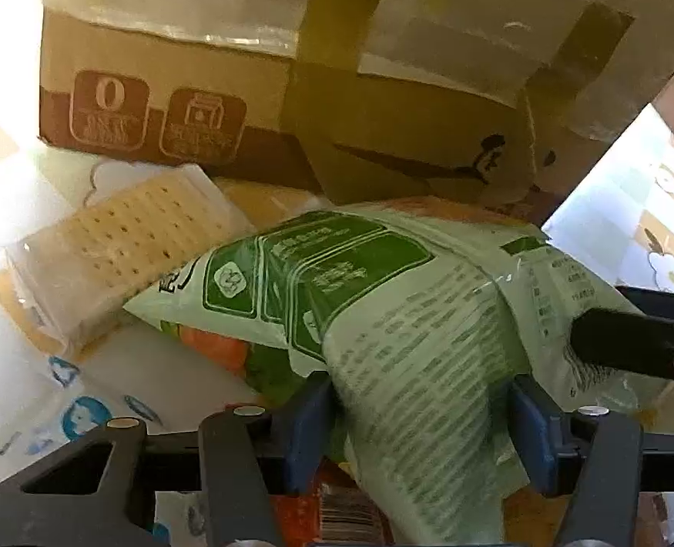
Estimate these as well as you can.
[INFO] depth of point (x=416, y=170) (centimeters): 28.2
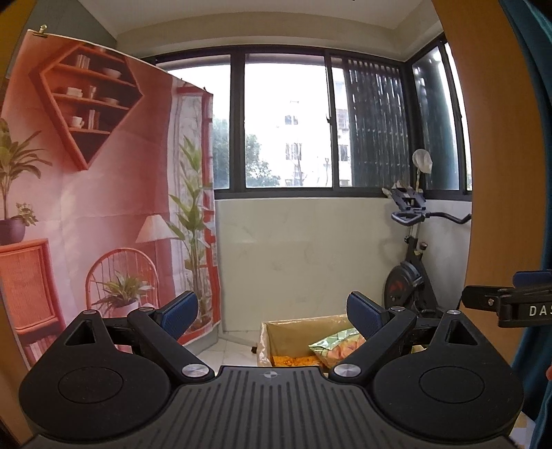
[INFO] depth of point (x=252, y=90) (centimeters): 182.5
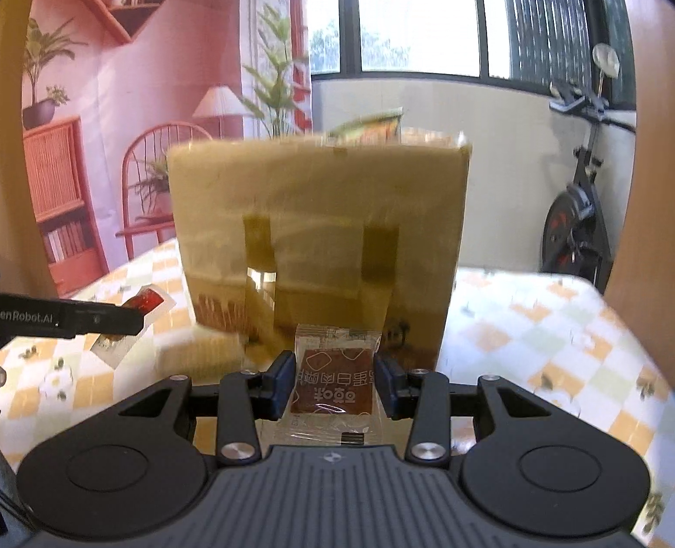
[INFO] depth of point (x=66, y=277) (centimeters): 79.6
